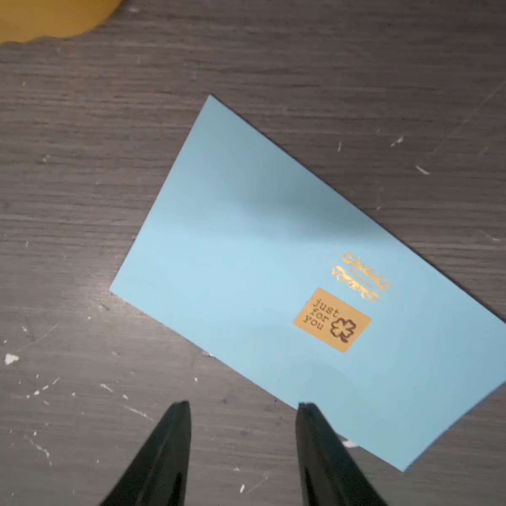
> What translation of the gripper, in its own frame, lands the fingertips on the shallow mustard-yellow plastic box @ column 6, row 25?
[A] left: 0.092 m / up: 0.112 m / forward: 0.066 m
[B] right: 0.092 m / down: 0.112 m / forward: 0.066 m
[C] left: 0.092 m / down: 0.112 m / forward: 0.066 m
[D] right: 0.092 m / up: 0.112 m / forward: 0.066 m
A
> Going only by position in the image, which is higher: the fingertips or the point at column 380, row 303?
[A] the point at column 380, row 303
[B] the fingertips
A
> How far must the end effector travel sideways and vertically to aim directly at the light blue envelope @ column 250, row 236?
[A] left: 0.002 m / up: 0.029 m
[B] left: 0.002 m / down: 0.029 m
A
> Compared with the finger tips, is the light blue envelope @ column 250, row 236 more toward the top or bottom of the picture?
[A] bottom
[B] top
B
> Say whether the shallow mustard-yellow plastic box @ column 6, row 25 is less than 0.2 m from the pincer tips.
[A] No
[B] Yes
B
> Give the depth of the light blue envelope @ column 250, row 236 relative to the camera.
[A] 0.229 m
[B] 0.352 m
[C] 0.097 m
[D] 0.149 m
D
